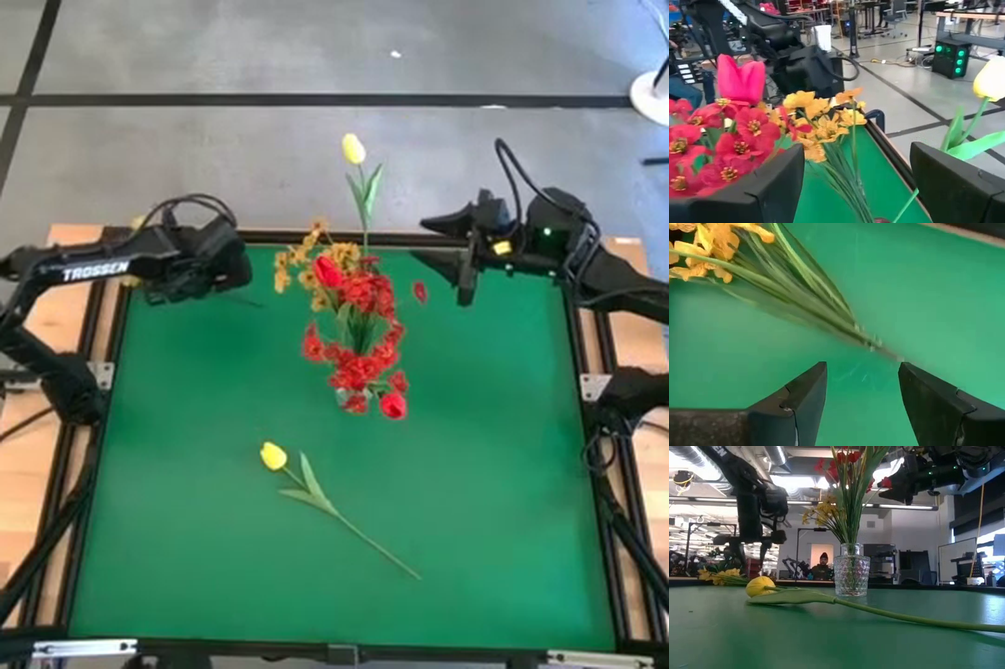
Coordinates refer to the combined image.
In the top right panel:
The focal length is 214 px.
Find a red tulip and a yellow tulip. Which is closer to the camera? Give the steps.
Red tulip: at (742, 75), depth ≈ 18.9 cm
Yellow tulip: at (993, 75), depth ≈ 21.9 cm
Comparison: 18.9 < 21.9
Closer to the camera: red tulip
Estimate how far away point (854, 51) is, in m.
5.08
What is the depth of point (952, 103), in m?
2.63
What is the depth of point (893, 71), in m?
3.87
